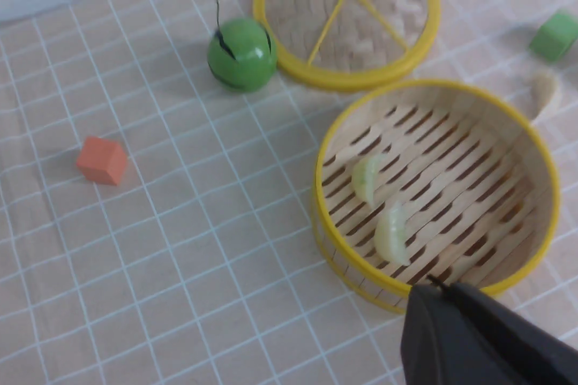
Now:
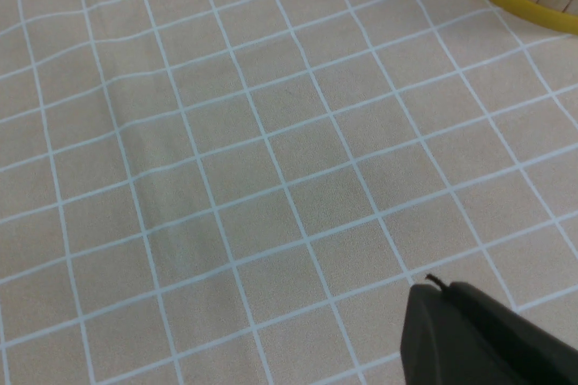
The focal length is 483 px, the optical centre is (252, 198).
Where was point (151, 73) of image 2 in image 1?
[87, 367]
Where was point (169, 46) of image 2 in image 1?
[101, 339]
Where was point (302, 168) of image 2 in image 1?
out of view
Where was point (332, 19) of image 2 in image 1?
[229, 306]
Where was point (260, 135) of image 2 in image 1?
out of view
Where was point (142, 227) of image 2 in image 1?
out of view
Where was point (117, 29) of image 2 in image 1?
[58, 324]
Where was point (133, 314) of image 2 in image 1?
out of view
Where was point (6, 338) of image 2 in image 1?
out of view
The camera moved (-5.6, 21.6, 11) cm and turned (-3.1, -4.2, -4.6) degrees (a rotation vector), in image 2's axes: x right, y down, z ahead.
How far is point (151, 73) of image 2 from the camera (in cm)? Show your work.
Match in image 1: (87, 367)
Lens distortion: small
Corrected for the turn = (87, 367) rotated by (3.1, 4.2, 4.6) degrees = (117, 323)
Disparity in y = 323 − 73 = 250 px
Pixels from centre = 323 − 198 = 125 px
Depth = (focal length × move down − pixels from centre × move ahead) / disparity = (483 × 21.6 − 125 × 11) / 250 = (10432.8 − 1375) / 250 = 9057.8 / 250 = 36.2 cm
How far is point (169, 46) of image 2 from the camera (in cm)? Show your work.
Match in image 1: (101, 339)
Lens distortion: small
Corrected for the turn = (101, 339) rotated by (3.1, 4.2, 4.6) degrees = (131, 298)
Disparity in y = 298 − 46 = 252 px
Pixels from centre = 298 − 198 = 100 px
Depth = (focal length × move down − pixels from centre × move ahead) / disparity = (483 × 21.6 − 100 × 11) / 252 = (10432.8 − 1100) / 252 = 9332.8 / 252 = 37.0 cm
